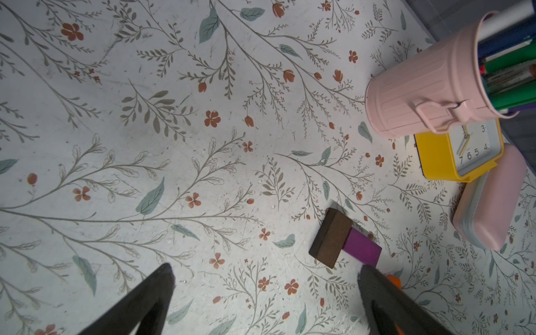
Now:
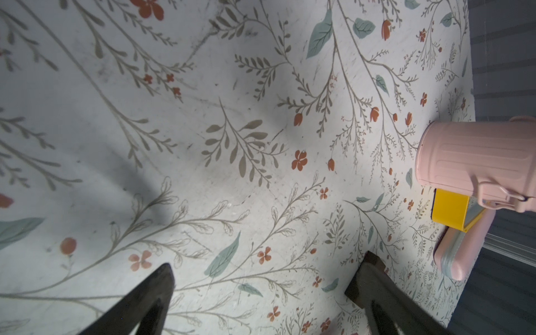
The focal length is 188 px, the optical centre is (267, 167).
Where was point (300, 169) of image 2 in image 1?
[214, 126]
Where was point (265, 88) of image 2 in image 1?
[166, 68]
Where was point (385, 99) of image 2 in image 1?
[298, 62]
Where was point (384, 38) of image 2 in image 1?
[279, 15]
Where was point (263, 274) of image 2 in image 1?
[195, 218]
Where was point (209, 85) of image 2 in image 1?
[120, 72]
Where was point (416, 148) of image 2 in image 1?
[362, 102]
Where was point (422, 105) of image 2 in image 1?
[353, 61]
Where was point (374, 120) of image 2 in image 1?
[291, 80]
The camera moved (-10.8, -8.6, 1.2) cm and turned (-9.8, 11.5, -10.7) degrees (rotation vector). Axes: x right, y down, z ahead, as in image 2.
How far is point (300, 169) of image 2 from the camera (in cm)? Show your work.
In image 1: (214, 126)
Lens distortion: small
Corrected for the turn = (214, 126) rotated by (9.8, -11.5, 10.7) degrees = (179, 71)
Shift in x = 179 − 300 = -121 px
Pixels from centre = 179 − 267 = -88 px
Depth = (focal length × move right − pixels from centre × move ahead) ÷ shift = (188 × (-10.8) − (-88) × 1.2) ÷ (-121) = (-2030.4 − (-105.6)) ÷ (-121) = -1924.8 ÷ (-121) = 15.9 cm
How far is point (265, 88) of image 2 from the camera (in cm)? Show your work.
In image 1: (166, 68)
Lens distortion: small, but non-square pixels can throw off triangulation
Depth ≈ 12.9 cm
